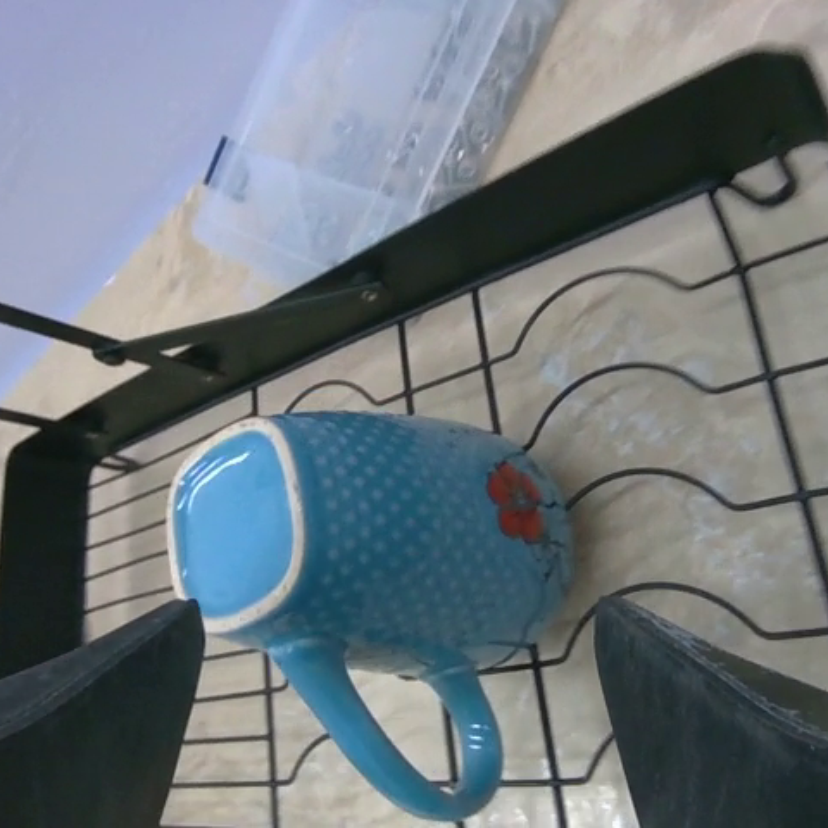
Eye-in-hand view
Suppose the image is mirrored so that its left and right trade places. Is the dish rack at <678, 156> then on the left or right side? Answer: Left.
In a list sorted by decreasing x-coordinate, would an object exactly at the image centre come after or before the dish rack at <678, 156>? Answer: After.
